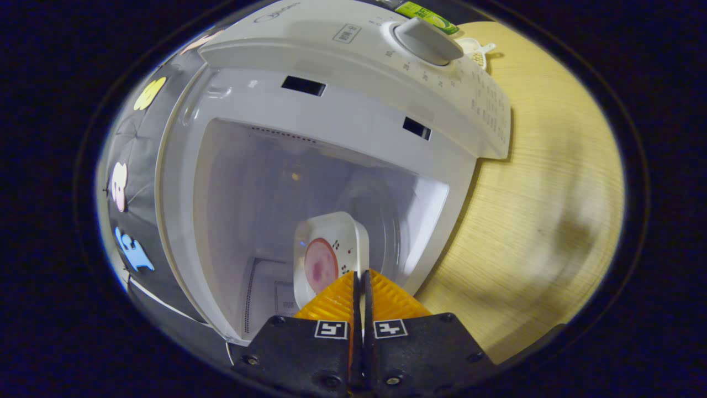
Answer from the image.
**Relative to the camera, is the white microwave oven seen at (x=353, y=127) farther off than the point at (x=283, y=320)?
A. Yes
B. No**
A

